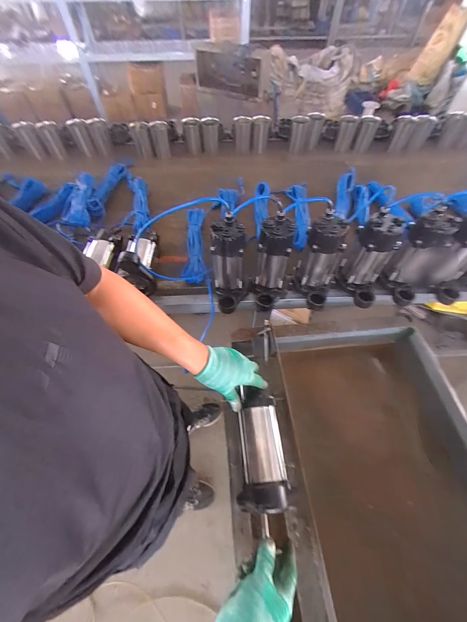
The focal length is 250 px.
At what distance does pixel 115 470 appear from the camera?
11.14 inches

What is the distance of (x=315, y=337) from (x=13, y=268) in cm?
68.9

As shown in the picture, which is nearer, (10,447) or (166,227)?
(10,447)

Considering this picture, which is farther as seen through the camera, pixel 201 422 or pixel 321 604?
pixel 201 422

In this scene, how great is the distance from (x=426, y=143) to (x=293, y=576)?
1.817 m

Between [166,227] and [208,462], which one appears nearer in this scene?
[166,227]

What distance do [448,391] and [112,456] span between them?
80.4cm

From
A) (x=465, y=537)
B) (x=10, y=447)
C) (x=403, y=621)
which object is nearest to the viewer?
(x=10, y=447)

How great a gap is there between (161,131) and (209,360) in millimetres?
1144

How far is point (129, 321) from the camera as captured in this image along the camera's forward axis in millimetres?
420

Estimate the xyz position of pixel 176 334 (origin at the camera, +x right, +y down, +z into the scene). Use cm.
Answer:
(-10.7, 4.4, 46.0)

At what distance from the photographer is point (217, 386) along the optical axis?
47.9cm

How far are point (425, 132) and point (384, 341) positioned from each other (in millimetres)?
1139

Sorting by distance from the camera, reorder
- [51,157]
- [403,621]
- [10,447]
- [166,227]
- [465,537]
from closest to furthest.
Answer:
[10,447] → [403,621] → [465,537] → [166,227] → [51,157]

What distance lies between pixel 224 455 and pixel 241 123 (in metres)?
1.611

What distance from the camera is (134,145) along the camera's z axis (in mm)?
1176

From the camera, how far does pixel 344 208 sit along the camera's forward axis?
0.956 metres

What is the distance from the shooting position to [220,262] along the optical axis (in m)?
0.664

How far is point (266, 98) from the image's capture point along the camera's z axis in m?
1.907

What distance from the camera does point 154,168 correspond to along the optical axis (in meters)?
1.230

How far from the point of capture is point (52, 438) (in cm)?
20.9

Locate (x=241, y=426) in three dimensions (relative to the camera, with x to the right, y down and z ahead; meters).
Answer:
(0.018, 0.244, 0.516)

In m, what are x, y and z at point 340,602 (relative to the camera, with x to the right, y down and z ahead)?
(0.229, 0.622, 0.522)
